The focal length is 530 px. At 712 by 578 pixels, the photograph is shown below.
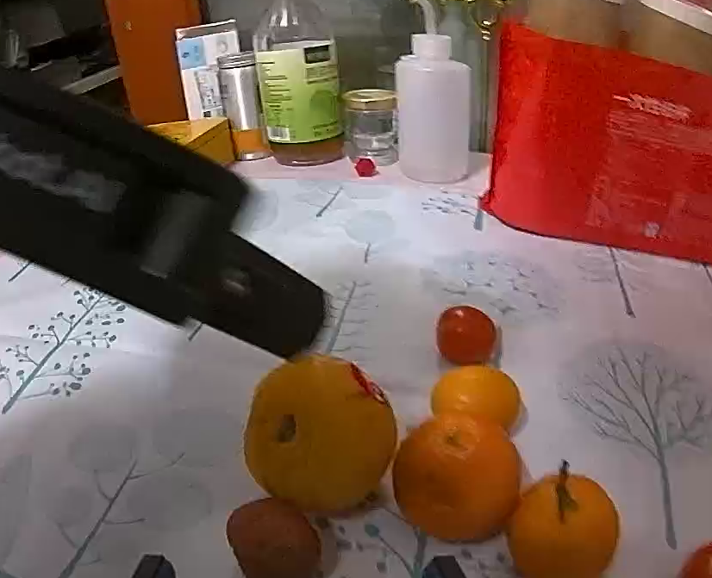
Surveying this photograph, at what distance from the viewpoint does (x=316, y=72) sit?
1.478 feet

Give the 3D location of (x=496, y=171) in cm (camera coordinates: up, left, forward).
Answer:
(8.8, -10.0, 36.5)

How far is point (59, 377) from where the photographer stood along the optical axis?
0.252 m

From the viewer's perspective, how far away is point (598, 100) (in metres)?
0.289

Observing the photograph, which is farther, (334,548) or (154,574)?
(334,548)

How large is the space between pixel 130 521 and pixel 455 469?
126 millimetres

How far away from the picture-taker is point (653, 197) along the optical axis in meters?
0.323

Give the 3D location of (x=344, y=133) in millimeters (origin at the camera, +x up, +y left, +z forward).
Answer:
(152, 8, 498)

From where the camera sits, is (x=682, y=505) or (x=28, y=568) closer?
(x=28, y=568)

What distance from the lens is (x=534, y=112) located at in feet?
1.022

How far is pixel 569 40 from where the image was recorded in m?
0.272

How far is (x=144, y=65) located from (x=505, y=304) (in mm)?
543

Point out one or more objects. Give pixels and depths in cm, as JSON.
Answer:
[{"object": "yellow fruit", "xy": [322, 435], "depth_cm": 16.0}, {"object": "brownish-red fruit", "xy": [275, 547], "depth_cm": 14.4}]

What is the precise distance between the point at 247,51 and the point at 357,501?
1.531ft

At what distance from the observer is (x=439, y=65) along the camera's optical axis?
15.88 inches

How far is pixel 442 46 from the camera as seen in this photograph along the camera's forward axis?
0.401 metres

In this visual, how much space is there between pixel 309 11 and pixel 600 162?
28.4cm

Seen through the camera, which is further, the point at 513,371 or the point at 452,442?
the point at 513,371
